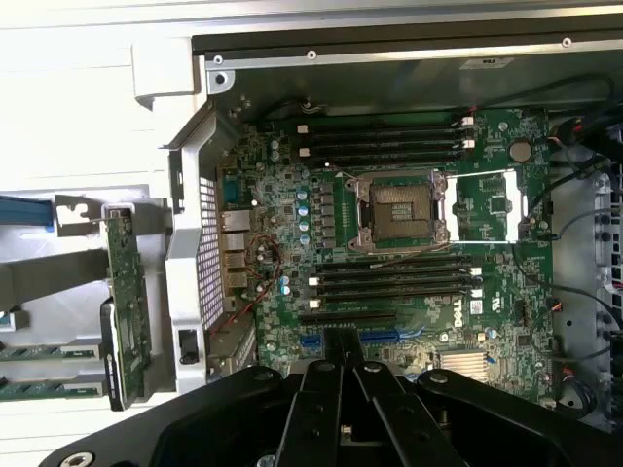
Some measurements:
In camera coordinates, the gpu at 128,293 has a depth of 12.5in.
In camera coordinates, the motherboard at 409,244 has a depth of 14.0in.
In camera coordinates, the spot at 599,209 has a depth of 14.5in.
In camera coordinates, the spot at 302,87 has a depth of 10.8in.
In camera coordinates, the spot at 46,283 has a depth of 11.5in.
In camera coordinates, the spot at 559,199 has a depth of 14.3in.
